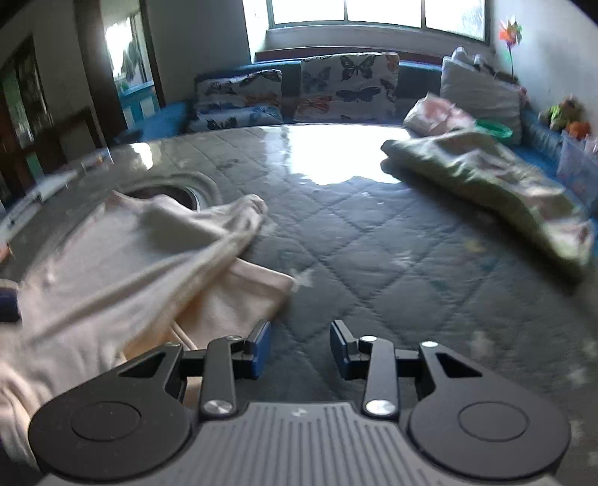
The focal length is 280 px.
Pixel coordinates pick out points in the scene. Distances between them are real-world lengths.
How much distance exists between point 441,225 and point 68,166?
852 mm

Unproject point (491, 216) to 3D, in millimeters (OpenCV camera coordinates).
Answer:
(198, -43, 233)

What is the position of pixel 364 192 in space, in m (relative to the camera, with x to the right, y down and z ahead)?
(0.067, -0.067, 0.273)

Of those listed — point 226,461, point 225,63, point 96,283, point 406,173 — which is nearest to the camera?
point 226,461

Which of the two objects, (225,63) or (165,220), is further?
(225,63)

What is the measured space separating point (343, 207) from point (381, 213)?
3.7 cm

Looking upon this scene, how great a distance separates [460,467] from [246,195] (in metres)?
0.288

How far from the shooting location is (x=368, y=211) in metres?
0.248

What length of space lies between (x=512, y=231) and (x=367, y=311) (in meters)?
0.183

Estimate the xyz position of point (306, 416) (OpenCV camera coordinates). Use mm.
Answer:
(2, 34, 53)

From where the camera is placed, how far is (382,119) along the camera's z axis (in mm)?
1413

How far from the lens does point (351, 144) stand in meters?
0.375

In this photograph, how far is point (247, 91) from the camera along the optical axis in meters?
1.502

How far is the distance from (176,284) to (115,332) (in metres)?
0.062

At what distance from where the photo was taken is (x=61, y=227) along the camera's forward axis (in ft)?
0.992

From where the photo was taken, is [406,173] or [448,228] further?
[406,173]

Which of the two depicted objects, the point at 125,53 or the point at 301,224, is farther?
the point at 125,53

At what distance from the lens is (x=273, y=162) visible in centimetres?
34.4

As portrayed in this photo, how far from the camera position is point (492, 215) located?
0.234 m

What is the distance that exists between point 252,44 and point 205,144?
1.787 m

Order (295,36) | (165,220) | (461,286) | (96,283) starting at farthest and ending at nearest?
(295,36)
(165,220)
(96,283)
(461,286)

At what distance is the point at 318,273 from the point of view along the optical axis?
19.8 centimetres

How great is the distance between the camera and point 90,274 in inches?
8.59
